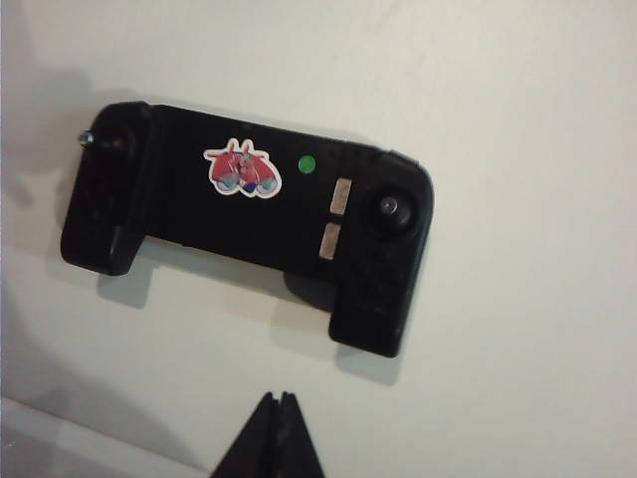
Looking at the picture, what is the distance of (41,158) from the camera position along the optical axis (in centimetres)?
32.7

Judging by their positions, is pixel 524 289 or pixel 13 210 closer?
pixel 524 289

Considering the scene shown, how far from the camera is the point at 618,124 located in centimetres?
23.6

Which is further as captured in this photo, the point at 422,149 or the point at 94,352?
the point at 94,352

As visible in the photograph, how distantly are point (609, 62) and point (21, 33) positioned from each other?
0.380 meters

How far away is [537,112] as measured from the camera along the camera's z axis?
0.245 metres

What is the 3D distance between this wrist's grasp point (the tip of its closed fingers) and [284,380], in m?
0.206

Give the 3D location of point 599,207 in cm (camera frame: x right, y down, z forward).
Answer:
(14.6, -1.6, 24.1)

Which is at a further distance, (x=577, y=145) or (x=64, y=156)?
(x=64, y=156)

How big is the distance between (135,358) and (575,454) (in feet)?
0.924

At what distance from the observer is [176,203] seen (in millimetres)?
270

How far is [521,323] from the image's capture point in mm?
255

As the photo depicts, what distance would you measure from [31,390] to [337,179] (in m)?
0.284

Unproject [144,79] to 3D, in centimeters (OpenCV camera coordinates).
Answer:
(-11.9, -10.5, 30.2)

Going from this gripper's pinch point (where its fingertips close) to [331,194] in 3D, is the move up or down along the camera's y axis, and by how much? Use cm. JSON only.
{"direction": "up", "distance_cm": 6.1}

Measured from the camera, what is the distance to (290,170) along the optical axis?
25.5 cm

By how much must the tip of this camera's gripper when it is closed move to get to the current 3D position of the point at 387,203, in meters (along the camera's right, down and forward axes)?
(0.041, -0.054, 0.135)

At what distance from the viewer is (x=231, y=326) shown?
11.83 inches

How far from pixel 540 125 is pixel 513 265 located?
0.077 metres

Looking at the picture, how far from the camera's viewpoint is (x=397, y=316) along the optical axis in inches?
9.22

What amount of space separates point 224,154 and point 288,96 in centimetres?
5.5

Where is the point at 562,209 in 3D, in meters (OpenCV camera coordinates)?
(0.129, -0.015, 0.246)

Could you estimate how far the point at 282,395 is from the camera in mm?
295

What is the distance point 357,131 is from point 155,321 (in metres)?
0.187

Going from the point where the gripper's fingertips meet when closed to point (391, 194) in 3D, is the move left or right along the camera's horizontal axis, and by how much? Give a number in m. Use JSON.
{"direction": "right", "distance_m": 0.043}
